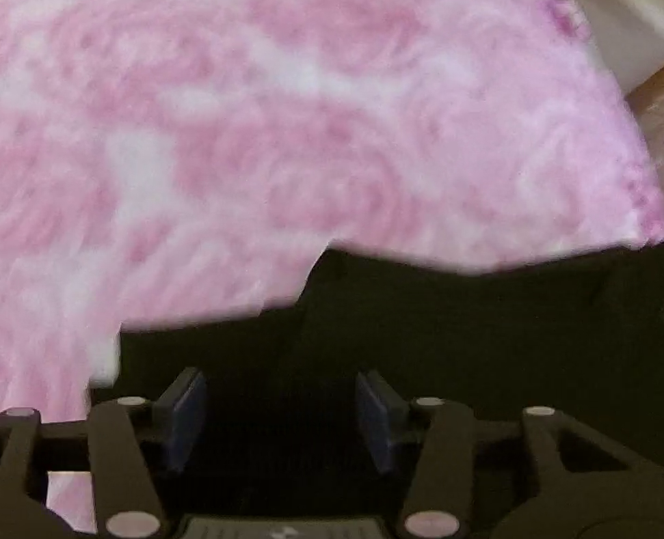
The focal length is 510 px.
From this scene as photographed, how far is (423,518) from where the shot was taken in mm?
65

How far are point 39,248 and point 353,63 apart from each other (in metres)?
0.216

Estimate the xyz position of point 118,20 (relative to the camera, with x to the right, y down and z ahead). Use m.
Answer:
(-0.124, -0.149, 0.258)

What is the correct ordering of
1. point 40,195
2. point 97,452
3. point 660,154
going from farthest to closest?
point 660,154, point 40,195, point 97,452

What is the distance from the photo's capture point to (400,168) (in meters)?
0.282

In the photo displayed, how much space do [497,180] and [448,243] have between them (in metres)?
0.069

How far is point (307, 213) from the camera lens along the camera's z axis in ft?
0.815

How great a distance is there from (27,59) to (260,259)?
0.174 m

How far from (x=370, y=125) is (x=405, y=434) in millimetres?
221

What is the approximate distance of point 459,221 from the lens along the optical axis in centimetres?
28.1

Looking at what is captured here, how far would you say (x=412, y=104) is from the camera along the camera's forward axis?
308mm

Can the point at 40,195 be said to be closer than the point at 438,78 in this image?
Yes

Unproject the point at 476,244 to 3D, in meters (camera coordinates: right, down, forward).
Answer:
(0.081, -0.014, 0.279)

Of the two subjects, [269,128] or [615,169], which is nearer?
[269,128]

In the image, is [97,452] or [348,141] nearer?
[97,452]

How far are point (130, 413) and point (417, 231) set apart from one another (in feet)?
0.649

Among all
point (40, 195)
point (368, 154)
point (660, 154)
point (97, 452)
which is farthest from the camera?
point (660, 154)

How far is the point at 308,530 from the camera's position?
0.206 feet

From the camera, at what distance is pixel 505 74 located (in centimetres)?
36.5

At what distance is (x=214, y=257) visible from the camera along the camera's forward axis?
0.729ft

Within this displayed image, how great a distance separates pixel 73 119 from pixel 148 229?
0.242 ft

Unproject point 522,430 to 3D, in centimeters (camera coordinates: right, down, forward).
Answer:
(3.8, 3.1, 9.1)

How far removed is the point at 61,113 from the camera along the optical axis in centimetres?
22.2
